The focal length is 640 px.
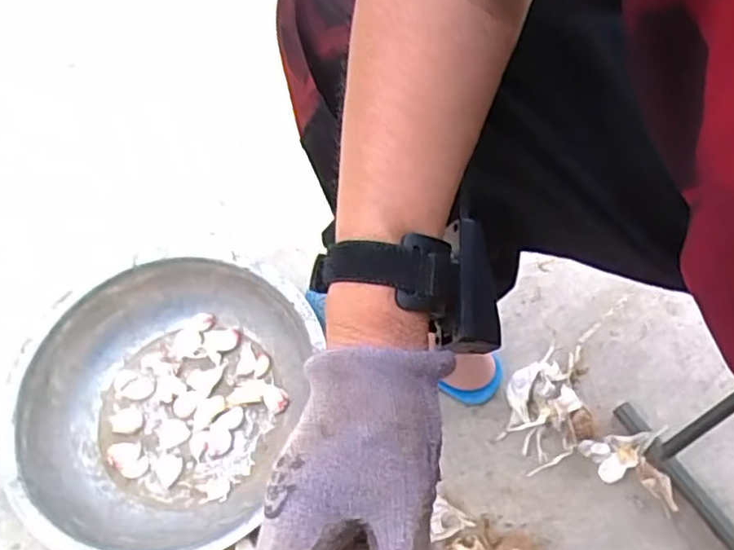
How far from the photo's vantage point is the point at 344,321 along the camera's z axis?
291mm

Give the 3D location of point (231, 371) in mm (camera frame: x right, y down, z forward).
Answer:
(-169, 120, 805)

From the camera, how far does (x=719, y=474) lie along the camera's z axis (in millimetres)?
701

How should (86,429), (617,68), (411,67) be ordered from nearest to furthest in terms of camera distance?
(411,67)
(617,68)
(86,429)

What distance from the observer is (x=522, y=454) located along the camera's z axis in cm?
72.6

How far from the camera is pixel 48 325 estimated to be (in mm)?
752

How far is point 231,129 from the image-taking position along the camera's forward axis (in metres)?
0.865

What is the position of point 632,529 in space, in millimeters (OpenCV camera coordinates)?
(285, 273, 685)

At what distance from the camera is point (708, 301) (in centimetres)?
27.0

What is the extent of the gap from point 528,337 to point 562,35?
1.700 ft

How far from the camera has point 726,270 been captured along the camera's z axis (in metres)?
0.254

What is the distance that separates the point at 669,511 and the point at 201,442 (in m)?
0.527

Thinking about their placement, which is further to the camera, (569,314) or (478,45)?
(569,314)

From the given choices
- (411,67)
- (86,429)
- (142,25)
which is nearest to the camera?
(411,67)

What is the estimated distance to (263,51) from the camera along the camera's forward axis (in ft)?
2.336

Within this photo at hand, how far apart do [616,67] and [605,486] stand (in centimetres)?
51.9

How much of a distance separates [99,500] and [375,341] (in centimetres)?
57.6

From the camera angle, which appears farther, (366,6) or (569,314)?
(569,314)

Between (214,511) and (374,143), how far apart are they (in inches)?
21.92

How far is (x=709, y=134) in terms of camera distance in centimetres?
24.2

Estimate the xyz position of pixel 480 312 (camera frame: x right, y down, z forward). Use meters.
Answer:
(0.060, 0.020, 0.335)
